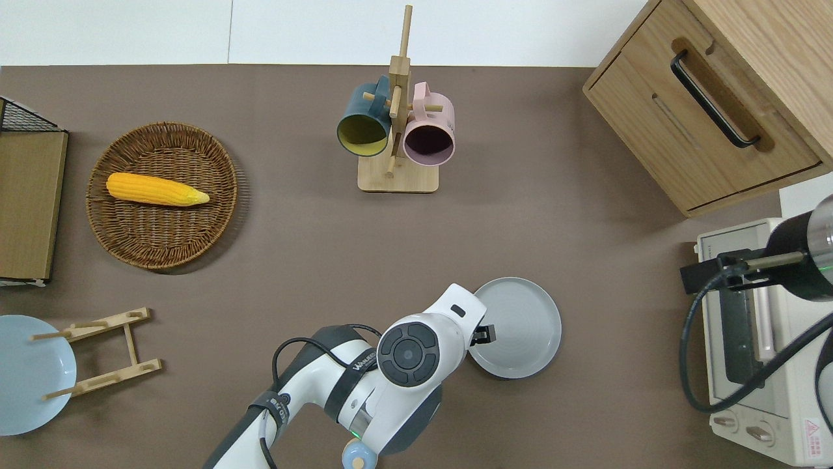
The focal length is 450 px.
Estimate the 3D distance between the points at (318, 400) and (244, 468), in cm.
13.8
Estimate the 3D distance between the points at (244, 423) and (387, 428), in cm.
15.3
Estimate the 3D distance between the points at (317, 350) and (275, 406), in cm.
8.4
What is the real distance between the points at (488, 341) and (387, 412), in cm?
25.7
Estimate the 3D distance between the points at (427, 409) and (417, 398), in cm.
2.6
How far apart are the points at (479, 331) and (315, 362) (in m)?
0.284
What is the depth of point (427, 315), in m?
0.535
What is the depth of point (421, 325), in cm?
50.4
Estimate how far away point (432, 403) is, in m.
0.524
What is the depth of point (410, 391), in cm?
48.5
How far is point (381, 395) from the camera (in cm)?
50.1
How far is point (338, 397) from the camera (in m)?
0.530
